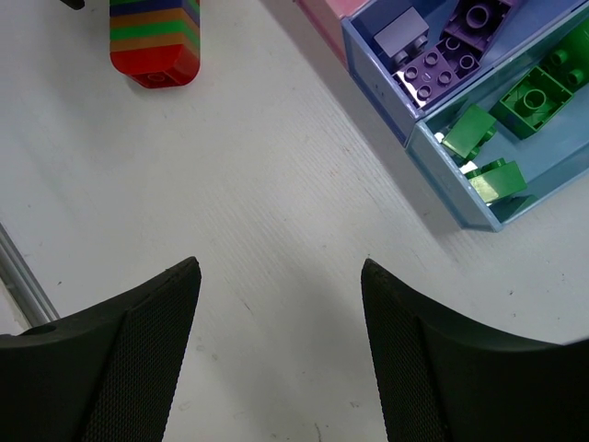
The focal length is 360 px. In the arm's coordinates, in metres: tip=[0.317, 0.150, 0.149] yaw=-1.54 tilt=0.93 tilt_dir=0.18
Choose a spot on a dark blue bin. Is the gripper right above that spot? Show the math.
Dark blue bin: pixel (377, 78)
Spot straight below the gripper: (321, 253)
Offset right in the image ≈ 0.041 m
Offset up in the image ≈ 0.110 m
Image right, in the arm's axes = (cos(yaw), sin(yaw)) = (cos(-1.54), sin(-1.54)) = (0.031, -1.000)
Image up, in the arm's axes = (-sin(yaw), cos(yaw)) = (1.000, 0.031)
Move = offset right × image right + offset up × image up = 0.041 × (0.031, -1.000) + 0.110 × (1.000, 0.031) = (0.111, -0.038) m
New position = tip + move = (0.317, 0.150) + (0.111, -0.038) = (0.428, 0.112) m
Distance to move = √(0.111² + (-0.038)²) = 0.117 m
Lined up (within 0.02 m)? 0.117 ≥ 0.02, so no
